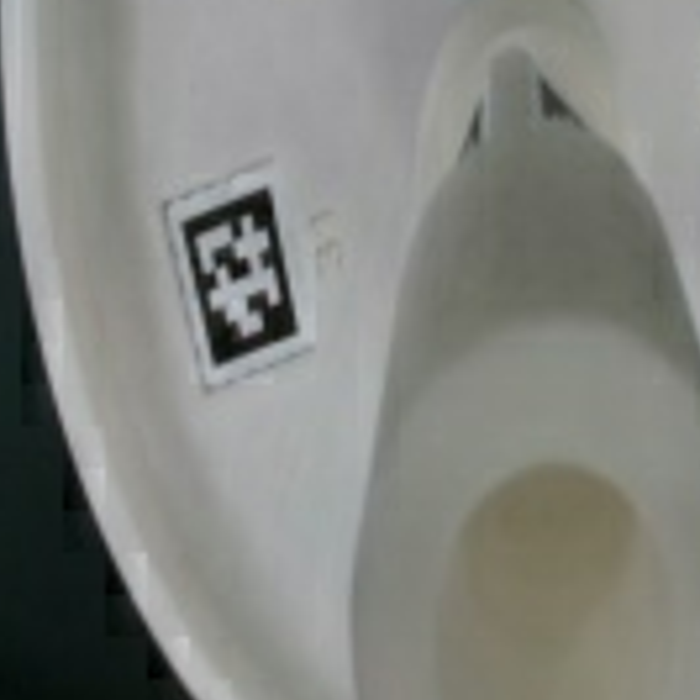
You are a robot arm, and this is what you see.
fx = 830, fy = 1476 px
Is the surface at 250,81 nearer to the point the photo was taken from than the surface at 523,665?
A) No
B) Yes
A)

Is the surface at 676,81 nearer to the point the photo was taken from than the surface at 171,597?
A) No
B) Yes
B)

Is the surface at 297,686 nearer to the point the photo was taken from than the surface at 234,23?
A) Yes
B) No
B)

